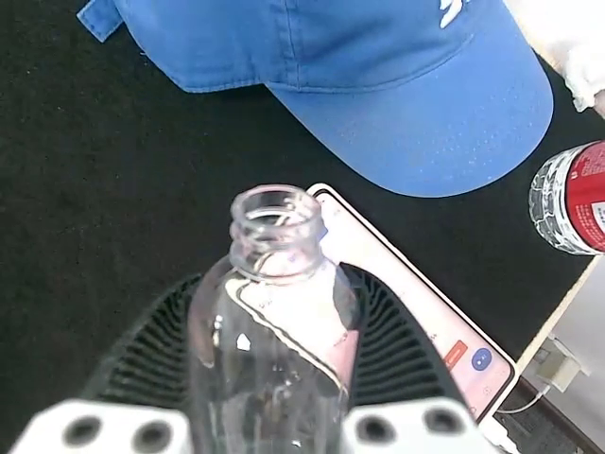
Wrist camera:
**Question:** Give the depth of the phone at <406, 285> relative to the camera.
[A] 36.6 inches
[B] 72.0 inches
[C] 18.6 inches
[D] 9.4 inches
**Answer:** D

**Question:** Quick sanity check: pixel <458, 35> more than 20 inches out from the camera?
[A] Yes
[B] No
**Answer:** B

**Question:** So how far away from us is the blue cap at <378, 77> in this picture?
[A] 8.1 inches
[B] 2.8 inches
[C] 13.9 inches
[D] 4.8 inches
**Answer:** A

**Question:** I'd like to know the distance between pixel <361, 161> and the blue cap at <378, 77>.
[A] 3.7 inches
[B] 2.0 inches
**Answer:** B

